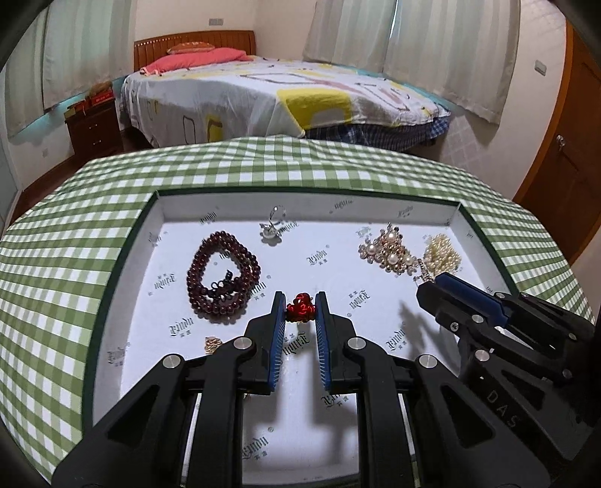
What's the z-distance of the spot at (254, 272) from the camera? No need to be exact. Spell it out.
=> seventeen centimetres
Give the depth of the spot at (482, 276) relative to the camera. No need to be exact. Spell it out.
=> nineteen centimetres
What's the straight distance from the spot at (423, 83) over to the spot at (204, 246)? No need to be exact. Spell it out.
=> one hundred sixty-six centimetres
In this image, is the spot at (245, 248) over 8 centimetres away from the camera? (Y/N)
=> Y
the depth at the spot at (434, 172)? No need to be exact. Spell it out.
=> forty-one centimetres
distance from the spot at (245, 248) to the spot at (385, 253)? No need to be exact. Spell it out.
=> twelve centimetres
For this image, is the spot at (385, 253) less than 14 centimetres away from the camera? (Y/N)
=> N
